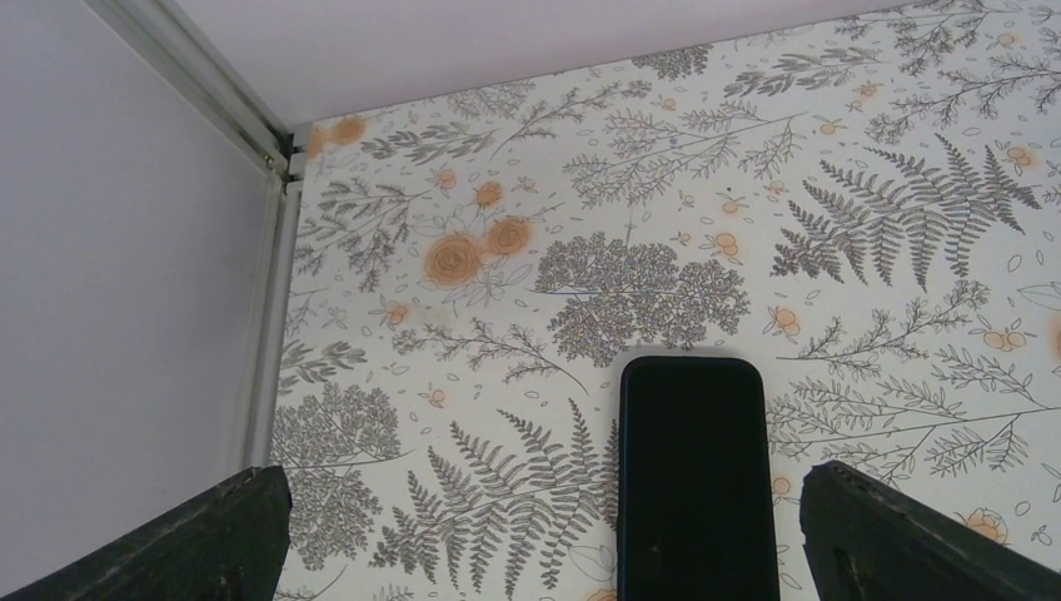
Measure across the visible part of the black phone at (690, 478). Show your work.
True size ≈ 7.5 cm
Opposite edges: (619, 478), (768, 478)
Size in pixels = 768 - 619 = 149 px
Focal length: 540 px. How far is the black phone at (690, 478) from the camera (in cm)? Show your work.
Distance = focal length * true size / size in pixels = 540 * 7.5 / 149 = 27.2 cm
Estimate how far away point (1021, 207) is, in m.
0.31
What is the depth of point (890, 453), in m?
0.28
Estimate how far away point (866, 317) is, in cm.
30.4
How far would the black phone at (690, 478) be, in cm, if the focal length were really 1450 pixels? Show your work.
Distance = focal length * true size / size in pixels = 1450 * 7.5 / 149 = 73.0 cm
